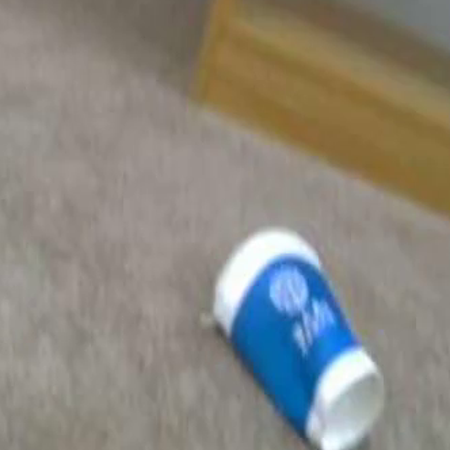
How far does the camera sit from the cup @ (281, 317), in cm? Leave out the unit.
47.8
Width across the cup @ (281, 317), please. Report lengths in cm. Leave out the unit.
7.4
